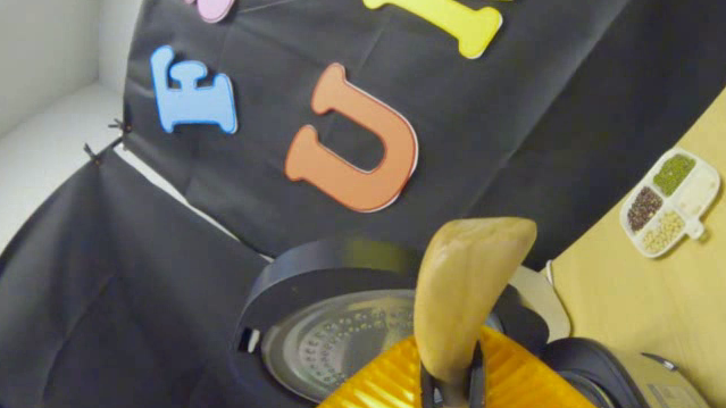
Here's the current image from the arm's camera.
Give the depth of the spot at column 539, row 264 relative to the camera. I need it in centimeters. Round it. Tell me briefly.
Looks like 73 cm.

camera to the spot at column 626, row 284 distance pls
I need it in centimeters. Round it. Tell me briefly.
Depth: 41 cm.

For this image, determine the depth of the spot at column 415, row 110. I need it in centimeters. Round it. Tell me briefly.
It's about 68 cm away.

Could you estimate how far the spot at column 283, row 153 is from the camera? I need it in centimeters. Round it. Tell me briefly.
The spot at column 283, row 153 sits about 85 cm away.

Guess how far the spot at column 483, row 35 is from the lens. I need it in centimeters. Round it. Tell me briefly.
Around 57 cm.

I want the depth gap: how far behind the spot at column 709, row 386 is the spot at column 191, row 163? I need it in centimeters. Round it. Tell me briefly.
80 cm behind.

